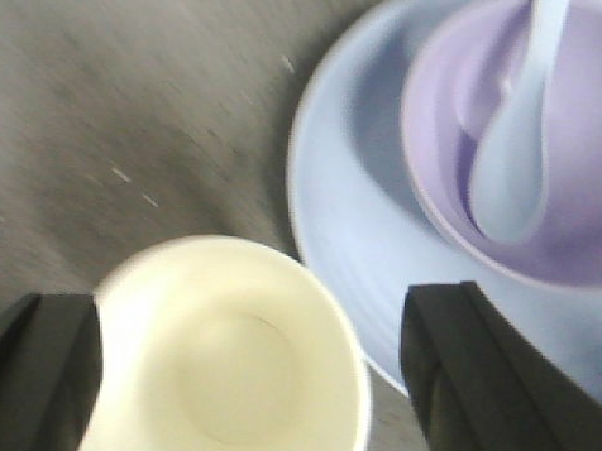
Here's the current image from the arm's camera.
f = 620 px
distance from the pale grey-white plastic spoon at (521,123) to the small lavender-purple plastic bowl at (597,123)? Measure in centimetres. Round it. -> 4
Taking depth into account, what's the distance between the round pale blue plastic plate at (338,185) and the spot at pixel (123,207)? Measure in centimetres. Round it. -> 11
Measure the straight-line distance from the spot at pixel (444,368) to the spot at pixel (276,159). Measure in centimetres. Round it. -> 24
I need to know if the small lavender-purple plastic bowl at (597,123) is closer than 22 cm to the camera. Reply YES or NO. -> NO
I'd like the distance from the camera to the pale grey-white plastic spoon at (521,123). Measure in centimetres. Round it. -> 32
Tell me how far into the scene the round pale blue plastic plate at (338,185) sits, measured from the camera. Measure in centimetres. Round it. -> 31
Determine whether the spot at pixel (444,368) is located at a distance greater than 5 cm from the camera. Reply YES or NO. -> YES
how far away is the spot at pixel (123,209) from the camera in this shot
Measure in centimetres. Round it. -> 32
